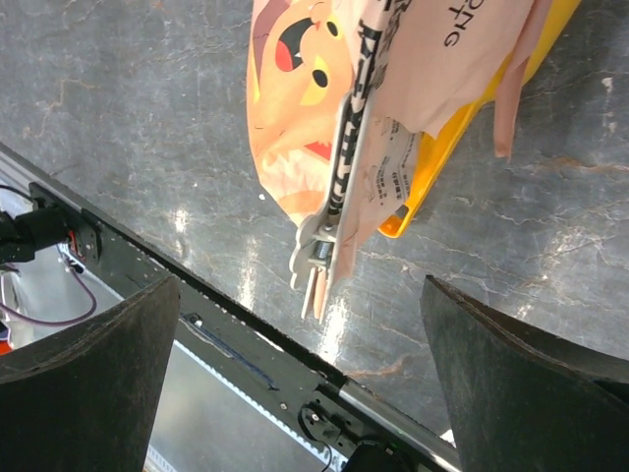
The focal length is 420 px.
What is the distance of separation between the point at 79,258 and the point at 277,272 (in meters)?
0.451

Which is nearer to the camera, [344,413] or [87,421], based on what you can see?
[87,421]

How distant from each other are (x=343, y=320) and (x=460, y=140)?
0.208m

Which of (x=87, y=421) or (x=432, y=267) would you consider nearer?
(x=87, y=421)

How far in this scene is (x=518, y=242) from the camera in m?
0.299

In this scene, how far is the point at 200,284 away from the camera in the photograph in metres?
0.546

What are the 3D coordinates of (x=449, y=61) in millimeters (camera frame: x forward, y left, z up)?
(191, -61, 78)

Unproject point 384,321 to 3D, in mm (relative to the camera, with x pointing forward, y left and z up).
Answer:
(391, -64, -78)

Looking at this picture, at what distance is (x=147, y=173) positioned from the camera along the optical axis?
52.2 cm

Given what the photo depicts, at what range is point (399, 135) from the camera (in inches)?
8.27

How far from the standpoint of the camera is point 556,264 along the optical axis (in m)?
0.290

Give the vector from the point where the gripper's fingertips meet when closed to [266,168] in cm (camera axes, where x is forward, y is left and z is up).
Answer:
(10.3, 2.3, 5.8)

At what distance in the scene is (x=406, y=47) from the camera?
6.91 inches

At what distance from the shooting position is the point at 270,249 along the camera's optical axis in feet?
1.457

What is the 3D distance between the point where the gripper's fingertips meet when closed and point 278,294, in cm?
31.8

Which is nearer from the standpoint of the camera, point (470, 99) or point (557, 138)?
point (470, 99)

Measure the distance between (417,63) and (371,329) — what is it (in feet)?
0.902

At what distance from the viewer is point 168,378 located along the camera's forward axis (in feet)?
2.236

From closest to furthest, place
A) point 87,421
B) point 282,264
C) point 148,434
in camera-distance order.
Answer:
point 87,421, point 148,434, point 282,264

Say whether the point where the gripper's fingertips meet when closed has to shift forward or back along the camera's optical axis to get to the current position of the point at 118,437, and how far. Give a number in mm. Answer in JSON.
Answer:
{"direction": "back", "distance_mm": 50}

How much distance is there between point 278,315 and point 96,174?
343 mm

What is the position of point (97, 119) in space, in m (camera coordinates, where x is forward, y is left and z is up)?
(0.544, 0.283, 0.152)

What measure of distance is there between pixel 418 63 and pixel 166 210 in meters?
0.415

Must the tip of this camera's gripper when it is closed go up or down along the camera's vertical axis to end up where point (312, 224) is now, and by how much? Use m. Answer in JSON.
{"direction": "up", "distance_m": 0.024}

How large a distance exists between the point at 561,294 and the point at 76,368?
1.004ft

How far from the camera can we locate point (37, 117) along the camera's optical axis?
634mm

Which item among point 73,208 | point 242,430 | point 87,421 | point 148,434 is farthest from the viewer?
point 73,208
